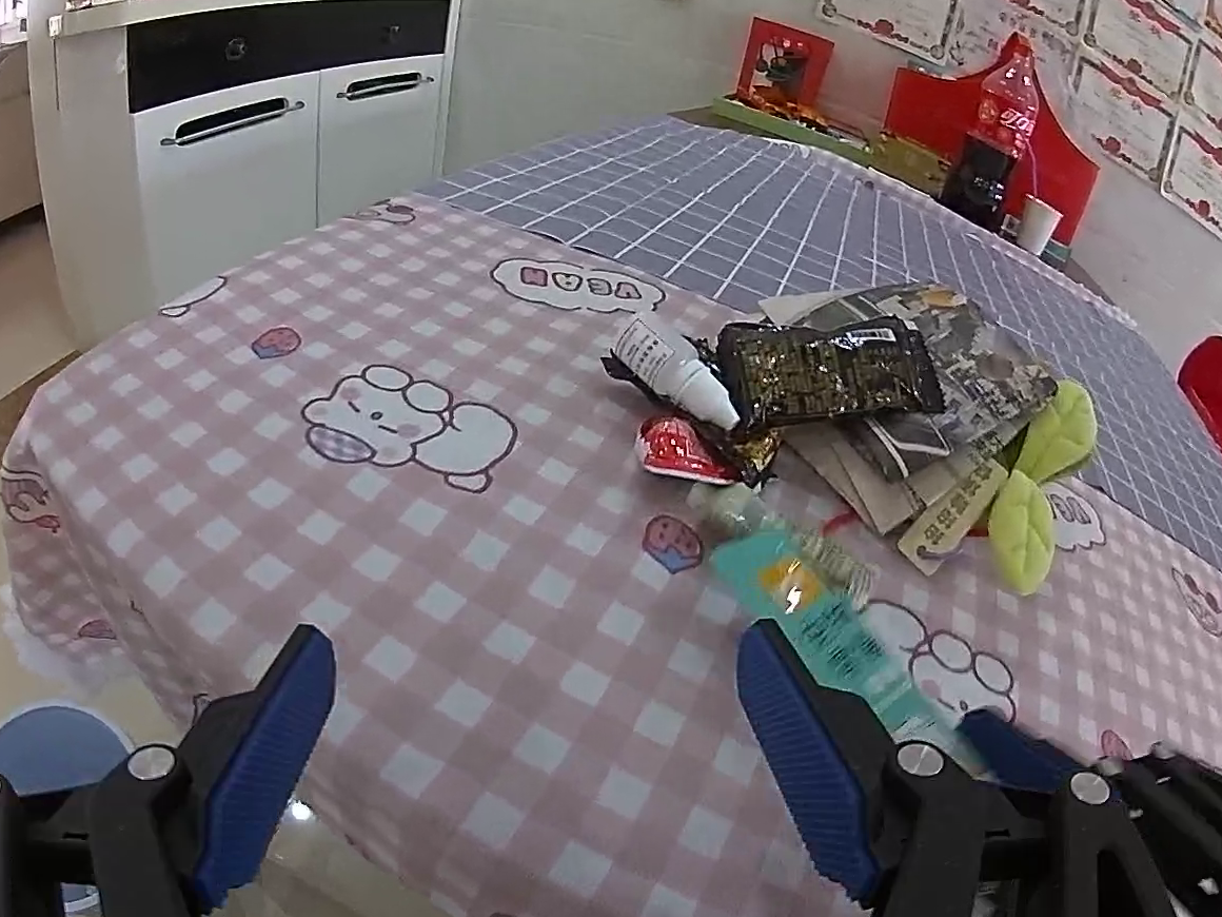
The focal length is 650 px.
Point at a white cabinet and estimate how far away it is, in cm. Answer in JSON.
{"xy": [280, 127], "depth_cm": 105.9}
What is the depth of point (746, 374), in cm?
25.5
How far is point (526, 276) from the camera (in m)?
0.359
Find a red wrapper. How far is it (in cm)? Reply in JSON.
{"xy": [681, 448], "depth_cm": 23.7}
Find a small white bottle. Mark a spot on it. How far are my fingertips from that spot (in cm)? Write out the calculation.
Where the fingertips would meet: pixel (535, 631), depth ≈ 13.1 cm
Small white bottle: pixel (675, 358), depth ≈ 25.7 cm
Ahead = object depth - fingertip depth = 25.7 - 13.1 = 12.6 cm
Right of the fingertips ≈ 5.6 cm
Down from the fingertips ≈ -7.6 cm
Straight-line distance = √(ahead² + right² + down²) = √(12.6² + 5.6² + (-7.6)²) = 15.7 cm
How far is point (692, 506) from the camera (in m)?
0.236
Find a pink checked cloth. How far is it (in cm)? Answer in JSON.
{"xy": [375, 569], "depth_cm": 19.4}
